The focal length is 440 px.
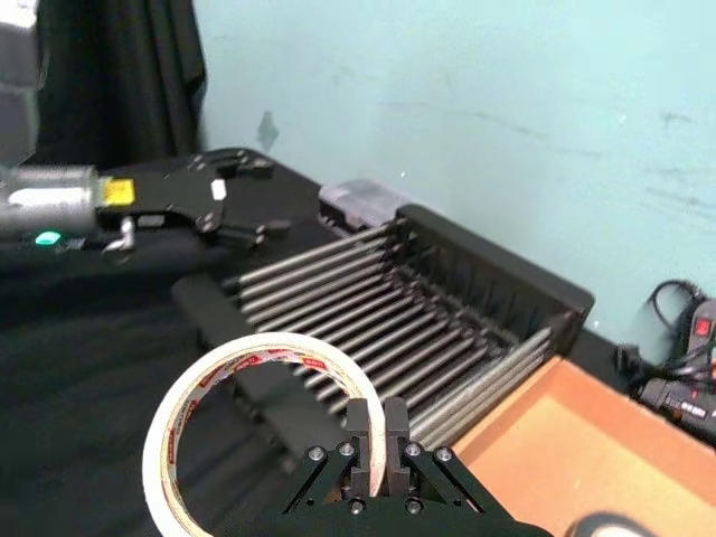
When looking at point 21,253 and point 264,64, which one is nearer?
point 21,253

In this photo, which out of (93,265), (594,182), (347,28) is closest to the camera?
(594,182)

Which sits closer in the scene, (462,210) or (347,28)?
(462,210)

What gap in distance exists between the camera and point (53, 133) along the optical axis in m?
0.902

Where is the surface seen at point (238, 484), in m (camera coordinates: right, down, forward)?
(-0.083, 0.144, 0.300)

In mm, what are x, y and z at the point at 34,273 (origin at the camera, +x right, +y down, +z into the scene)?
(-364, -2, 486)

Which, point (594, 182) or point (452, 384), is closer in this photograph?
point (452, 384)

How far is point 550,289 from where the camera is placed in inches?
14.45

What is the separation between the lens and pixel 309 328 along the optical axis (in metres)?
0.425

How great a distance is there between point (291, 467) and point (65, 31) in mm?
963

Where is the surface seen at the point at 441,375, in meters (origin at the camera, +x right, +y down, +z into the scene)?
(0.071, 0.089, 0.389)

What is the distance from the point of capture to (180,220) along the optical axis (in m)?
0.364

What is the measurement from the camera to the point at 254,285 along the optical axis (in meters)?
0.383

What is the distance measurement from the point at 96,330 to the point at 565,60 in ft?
1.652

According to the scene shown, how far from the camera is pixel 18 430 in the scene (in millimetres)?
324

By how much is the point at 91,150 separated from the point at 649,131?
1041 millimetres

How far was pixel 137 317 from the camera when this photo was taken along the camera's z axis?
43.7 centimetres

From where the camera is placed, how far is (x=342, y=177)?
0.702 meters

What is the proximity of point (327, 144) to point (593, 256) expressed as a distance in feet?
1.432

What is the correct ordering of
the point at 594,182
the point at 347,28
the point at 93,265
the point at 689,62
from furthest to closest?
the point at 347,28 > the point at 93,265 > the point at 594,182 > the point at 689,62

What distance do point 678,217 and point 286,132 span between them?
611 mm

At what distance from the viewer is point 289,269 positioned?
41.1cm

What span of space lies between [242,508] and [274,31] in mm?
704
